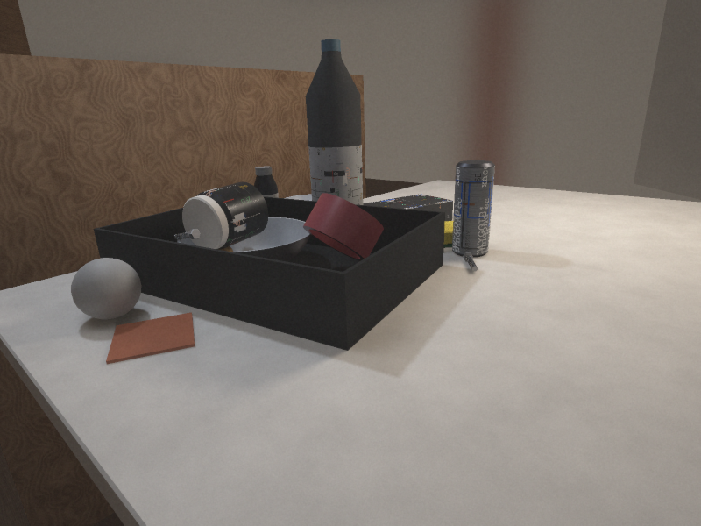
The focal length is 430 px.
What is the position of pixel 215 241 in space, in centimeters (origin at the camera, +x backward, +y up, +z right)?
(-56.8, 2.8, -17.7)

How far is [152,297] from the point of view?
0.527 m

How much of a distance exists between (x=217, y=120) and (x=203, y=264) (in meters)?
0.726

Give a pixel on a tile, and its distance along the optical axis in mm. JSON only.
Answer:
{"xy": [152, 337], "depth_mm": 423}

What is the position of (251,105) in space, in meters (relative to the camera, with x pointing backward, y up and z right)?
(-1.136, 0.415, -0.260)

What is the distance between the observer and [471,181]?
591mm

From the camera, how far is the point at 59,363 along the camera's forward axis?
0.390 m

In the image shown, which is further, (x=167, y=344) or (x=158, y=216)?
(x=158, y=216)

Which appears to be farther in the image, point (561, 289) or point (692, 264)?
point (692, 264)

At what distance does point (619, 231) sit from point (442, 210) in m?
0.298

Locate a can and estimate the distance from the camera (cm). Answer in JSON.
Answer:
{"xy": [472, 207], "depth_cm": 60.2}

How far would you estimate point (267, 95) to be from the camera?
1166 mm

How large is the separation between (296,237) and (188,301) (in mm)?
204

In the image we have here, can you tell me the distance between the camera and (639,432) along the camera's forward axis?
0.285 m

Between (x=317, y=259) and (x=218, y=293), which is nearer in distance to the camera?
(x=218, y=293)

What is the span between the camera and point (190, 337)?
1.381 feet

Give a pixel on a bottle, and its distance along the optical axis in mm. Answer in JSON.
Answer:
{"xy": [335, 129], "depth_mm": 665}

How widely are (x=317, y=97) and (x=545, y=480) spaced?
22.74 inches

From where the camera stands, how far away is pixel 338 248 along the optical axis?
0.596m

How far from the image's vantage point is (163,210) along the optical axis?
1.014 metres
